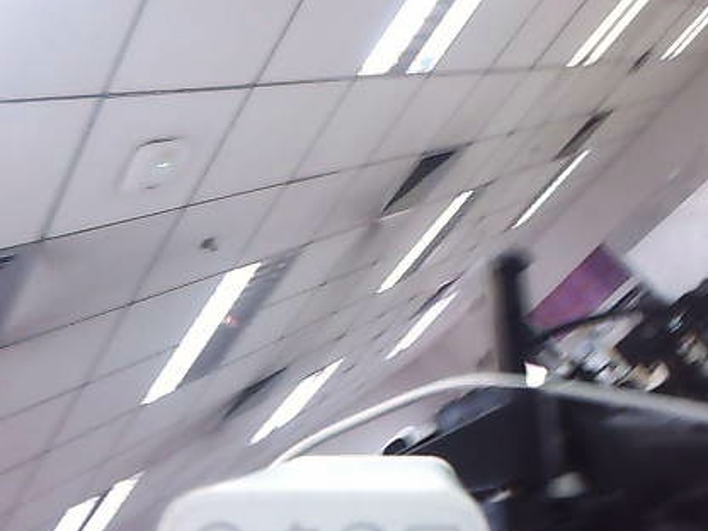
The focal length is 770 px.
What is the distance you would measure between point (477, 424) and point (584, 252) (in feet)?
23.513

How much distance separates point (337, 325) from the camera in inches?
223.86

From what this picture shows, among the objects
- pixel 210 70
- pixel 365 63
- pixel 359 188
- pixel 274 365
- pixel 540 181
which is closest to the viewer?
pixel 210 70

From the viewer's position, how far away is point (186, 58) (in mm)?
2262

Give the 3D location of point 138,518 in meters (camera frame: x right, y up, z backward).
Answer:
(-1.616, -1.909, -6.020)

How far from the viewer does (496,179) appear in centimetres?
550.1

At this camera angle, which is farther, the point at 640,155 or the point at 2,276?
the point at 640,155

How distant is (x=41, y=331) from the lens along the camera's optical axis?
2946 millimetres

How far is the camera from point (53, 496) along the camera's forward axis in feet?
14.678

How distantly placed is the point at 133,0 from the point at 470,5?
1656 millimetres

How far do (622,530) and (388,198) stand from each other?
4155 mm

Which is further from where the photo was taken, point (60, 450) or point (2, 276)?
point (60, 450)

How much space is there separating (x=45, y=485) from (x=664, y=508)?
4.519m

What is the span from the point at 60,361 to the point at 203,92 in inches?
56.38

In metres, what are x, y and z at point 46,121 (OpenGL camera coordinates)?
(-0.796, 0.375, -2.102)

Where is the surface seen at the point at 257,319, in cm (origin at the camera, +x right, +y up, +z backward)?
(-54.3, -30.5, -445.6)

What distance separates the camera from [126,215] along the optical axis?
106.80 inches

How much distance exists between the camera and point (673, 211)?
6.780m

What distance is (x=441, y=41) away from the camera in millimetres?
3263

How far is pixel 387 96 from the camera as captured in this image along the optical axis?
10.857 ft

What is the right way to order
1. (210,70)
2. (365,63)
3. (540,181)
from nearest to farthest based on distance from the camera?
(210,70)
(365,63)
(540,181)

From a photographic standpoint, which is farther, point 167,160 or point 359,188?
point 359,188

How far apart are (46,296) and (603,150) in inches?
218.20
